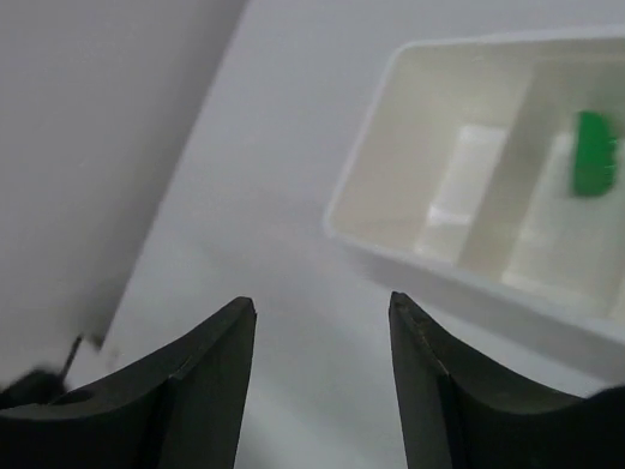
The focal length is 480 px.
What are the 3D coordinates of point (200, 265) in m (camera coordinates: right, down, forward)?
(-0.135, 0.038, 0.583)

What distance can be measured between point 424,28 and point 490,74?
16.9 cm

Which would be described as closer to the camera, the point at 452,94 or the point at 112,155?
the point at 452,94

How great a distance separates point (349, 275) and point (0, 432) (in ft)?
1.226

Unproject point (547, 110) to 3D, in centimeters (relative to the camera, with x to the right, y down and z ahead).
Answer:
(14.8, -7.8, 29.1)

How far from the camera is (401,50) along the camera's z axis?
1.047 feet

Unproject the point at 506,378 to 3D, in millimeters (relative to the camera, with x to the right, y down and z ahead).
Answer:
(33, 25, 79)

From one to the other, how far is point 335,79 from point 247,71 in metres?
0.187

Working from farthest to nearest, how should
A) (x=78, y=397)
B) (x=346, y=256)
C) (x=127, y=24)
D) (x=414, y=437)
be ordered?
(x=127, y=24) > (x=346, y=256) > (x=414, y=437) > (x=78, y=397)

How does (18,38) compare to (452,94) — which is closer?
(452,94)

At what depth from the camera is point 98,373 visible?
669 millimetres

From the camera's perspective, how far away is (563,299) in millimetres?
281

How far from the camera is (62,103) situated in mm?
665

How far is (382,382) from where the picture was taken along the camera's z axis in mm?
357

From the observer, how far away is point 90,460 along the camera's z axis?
53 millimetres

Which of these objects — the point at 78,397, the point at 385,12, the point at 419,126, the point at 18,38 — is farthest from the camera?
the point at 18,38

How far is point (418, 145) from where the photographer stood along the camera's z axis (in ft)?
1.142

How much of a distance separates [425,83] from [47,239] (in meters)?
0.595

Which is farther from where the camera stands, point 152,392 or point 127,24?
point 127,24

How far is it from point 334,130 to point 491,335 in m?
0.266

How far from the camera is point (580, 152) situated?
0.907 feet

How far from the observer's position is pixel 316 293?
1.423 feet

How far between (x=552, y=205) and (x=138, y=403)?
0.299 meters
